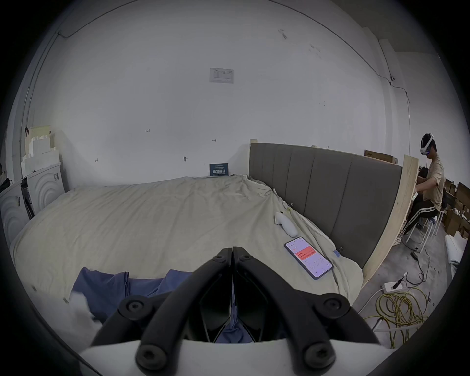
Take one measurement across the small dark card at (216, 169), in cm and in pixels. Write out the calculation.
Physical span: about 17.4 cm
Endpoints: (209, 170), (228, 169)
Span in the image = sqrt((228 - 209)^2 + (170 - 169)^2) = 19 px
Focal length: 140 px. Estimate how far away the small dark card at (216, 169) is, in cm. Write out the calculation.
Depth = focal length * physical span / span in the image = 140 * 17.4 / 19 = 128.2 cm
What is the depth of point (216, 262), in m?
0.080
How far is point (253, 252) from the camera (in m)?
0.395
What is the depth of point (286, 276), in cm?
30.4
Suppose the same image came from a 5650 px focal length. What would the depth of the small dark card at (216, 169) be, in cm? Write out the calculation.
Depth = focal length * physical span / span in the image = 5650 * 17.4 / 19 = 5174.2 cm
